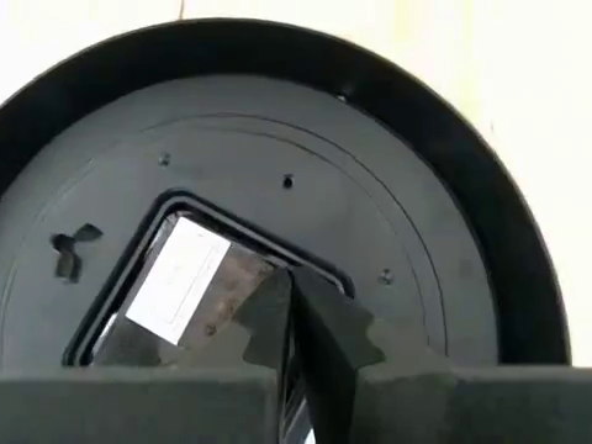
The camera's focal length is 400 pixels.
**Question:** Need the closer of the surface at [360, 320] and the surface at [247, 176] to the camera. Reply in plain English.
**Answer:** It looks like the surface at [360, 320] is nearer.

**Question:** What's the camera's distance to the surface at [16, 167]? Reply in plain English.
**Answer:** I'd say 5.2 in.

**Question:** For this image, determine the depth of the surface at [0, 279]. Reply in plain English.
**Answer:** The surface at [0, 279] sits about 5.0 in away.

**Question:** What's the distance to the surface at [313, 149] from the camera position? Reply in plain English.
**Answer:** Approximately 5.5 in.

